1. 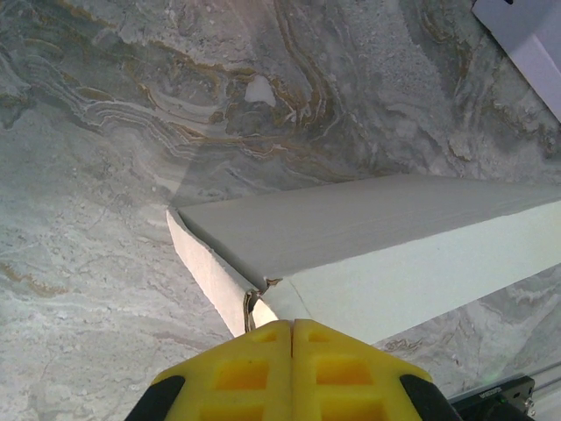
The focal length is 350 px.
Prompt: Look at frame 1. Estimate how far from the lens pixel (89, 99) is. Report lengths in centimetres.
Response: ~17.6 cm.

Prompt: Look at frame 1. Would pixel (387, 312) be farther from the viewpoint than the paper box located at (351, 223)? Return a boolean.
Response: False

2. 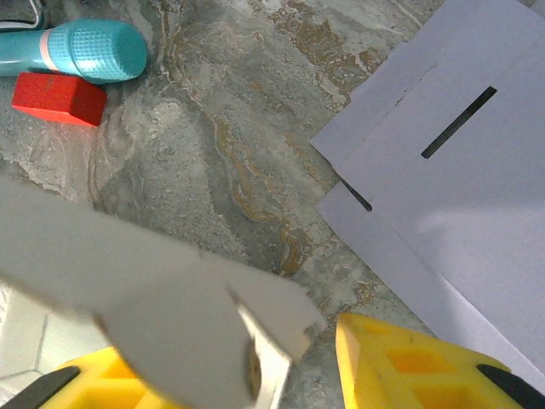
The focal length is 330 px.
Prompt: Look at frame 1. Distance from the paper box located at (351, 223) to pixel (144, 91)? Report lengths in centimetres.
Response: ~13.5 cm.

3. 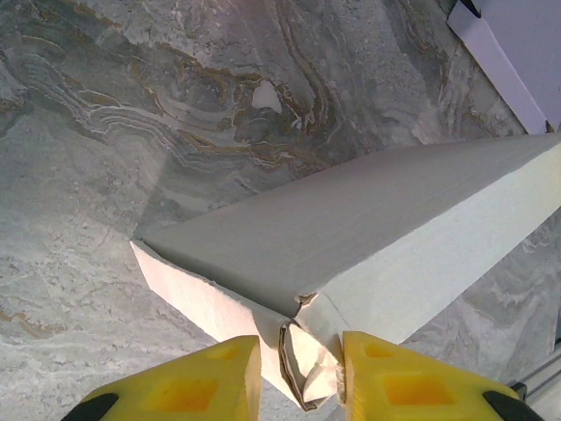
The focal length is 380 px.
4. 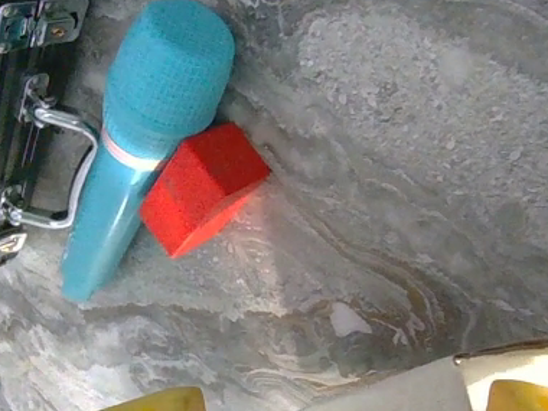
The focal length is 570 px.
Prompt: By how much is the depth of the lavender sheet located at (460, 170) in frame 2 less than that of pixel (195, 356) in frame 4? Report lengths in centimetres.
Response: 17.4 cm.

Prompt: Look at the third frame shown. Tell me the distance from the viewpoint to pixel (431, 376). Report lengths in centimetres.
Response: ~6.8 cm.

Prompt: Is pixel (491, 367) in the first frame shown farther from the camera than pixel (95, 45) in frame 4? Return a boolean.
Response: True

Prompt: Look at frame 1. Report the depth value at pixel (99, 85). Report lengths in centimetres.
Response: ~17.8 cm.

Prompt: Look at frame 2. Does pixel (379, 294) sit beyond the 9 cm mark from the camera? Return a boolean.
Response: True

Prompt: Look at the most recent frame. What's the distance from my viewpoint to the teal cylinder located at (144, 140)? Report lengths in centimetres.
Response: ~23.7 cm.

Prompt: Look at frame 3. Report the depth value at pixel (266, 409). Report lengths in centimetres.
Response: ~25.1 cm.

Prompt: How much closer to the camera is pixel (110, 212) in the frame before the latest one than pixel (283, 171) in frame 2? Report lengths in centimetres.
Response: 4.3 cm.

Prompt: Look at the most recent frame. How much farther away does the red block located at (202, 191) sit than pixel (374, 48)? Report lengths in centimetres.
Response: ~4.3 cm.

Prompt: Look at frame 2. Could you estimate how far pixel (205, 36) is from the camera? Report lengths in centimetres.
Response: ~25.7 cm.

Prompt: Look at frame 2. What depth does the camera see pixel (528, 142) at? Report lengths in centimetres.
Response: ~17.0 cm.

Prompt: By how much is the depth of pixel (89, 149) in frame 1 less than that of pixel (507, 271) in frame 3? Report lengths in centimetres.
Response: 28.0 cm.

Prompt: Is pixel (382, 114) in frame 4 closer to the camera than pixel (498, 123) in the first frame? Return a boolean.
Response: True

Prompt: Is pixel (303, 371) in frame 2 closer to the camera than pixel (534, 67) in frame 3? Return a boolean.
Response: True

